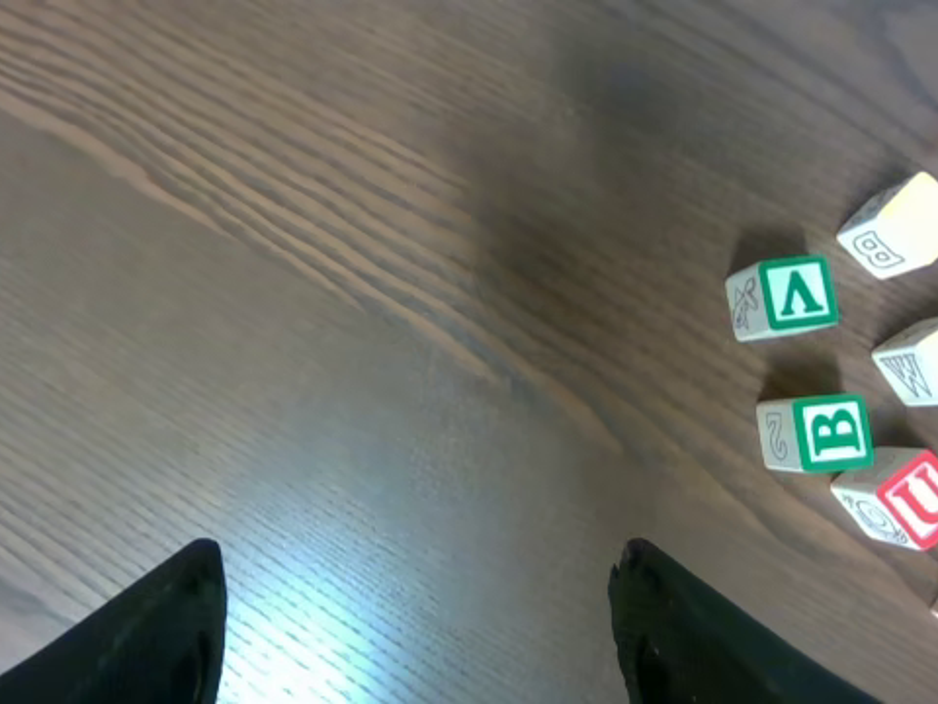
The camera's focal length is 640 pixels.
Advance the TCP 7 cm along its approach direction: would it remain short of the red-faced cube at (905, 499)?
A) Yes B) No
A
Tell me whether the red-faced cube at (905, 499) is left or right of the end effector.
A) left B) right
B
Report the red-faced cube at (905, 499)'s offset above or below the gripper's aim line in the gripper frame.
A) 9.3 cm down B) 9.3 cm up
A
